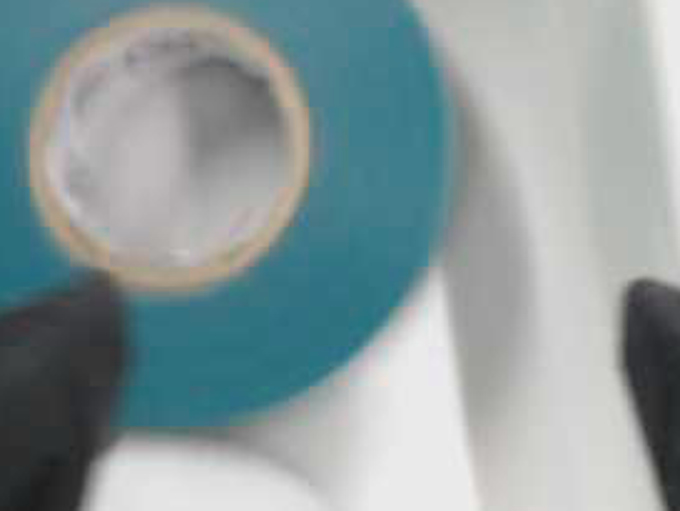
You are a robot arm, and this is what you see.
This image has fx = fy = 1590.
Estimate depth: the spot at pixel (275, 165). (Unit: cm) A rough figure will do.
Answer:
20
Where along the depth axis is the spot at pixel (521, 113), counting from the camera? (Unit: cm) A rough figure will do.
Answer:
21
what depth is the spot at pixel (337, 56) at
(Unit: cm) A rough figure will do.
Answer:
20
How far is the spot at pixel (454, 402) from where the picture was taken? (Unit: cm) A rough figure will do.
Answer:
21
What depth would a depth sensor at the camera report for the spot at pixel (442, 230)? (Unit: cm) A rough figure will do.
Answer:
20
The spot at pixel (369, 382) is how far from the camera? (Unit: cm) A rough figure will do.
Answer:
21
